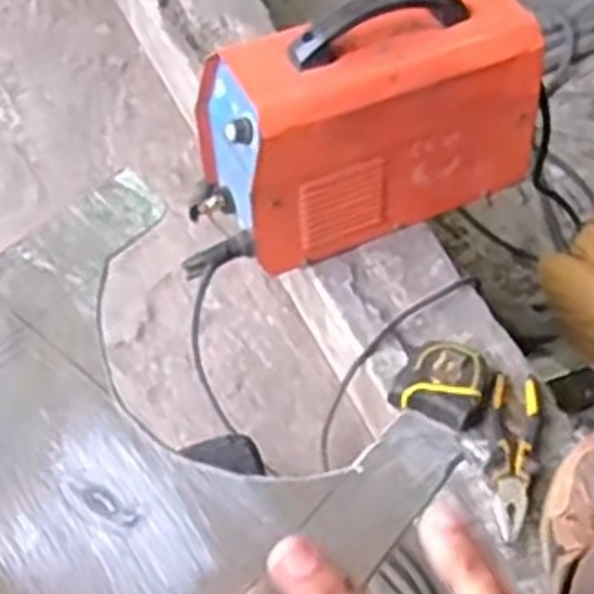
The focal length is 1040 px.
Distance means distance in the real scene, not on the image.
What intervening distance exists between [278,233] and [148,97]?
1.628 ft

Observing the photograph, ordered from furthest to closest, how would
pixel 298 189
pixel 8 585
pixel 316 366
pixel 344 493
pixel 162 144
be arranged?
pixel 162 144 → pixel 316 366 → pixel 298 189 → pixel 344 493 → pixel 8 585

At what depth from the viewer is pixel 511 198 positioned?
1.696 m

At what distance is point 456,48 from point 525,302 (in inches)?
22.95

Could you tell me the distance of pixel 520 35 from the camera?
101.6 centimetres

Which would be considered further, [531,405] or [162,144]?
[162,144]

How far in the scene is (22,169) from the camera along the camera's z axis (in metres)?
1.387

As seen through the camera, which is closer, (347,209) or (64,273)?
(64,273)

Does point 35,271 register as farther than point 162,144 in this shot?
No

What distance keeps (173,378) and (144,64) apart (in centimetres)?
54.7

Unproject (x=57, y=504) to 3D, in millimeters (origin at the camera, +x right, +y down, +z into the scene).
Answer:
(-78, 67, 343)

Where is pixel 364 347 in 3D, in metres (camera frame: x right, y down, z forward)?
(0.067, 0.051, 1.031)

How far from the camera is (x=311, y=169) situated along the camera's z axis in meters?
0.995

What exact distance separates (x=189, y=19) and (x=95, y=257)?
1.056m

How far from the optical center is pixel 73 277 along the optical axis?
0.393m

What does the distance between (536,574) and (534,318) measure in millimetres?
669

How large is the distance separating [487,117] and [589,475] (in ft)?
1.303

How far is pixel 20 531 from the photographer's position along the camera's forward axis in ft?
1.099

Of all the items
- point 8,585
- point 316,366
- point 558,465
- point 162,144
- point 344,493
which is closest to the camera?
point 8,585

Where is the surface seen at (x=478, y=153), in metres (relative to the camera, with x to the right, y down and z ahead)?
(0.193, -0.153, 1.093)

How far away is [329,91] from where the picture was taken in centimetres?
96.4

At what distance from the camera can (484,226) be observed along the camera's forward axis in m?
1.663

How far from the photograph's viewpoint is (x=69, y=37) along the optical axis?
1.555 meters
